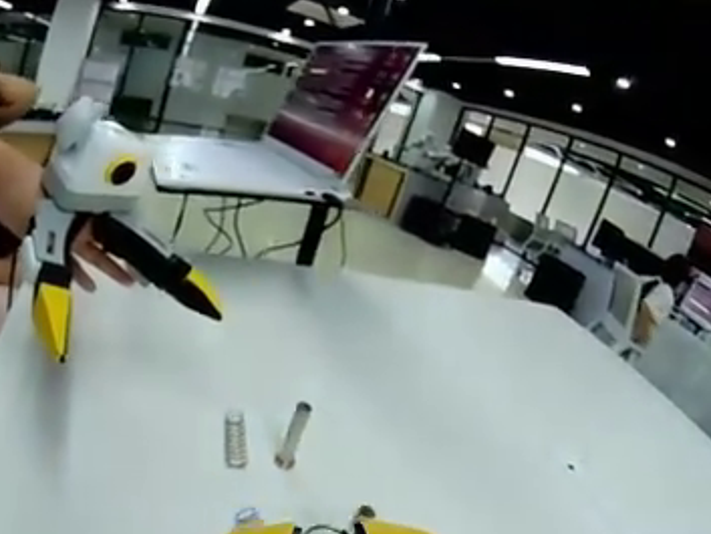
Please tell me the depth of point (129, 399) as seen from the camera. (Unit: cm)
Roughly 29.8 cm.
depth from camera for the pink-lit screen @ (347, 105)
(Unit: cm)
Roughly 61.8 cm.
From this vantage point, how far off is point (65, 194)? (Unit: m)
Roughly 0.252 m.
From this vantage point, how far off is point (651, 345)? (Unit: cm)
Roughly 90.7 cm.
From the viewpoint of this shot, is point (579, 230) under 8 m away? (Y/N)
Y.
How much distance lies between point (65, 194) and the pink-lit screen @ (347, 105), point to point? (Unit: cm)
Roughly 45.4 cm.
